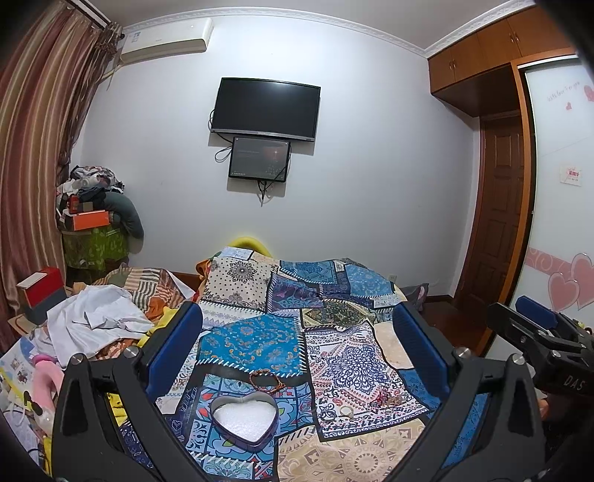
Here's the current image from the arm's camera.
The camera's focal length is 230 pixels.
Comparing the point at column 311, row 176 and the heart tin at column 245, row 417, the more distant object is the point at column 311, row 176.
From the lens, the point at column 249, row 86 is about 1.3 m away.
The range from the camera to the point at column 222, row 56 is 1.3 m.
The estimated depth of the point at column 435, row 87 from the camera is 1.5 m.
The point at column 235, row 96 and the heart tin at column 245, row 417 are 1.7 m apart.
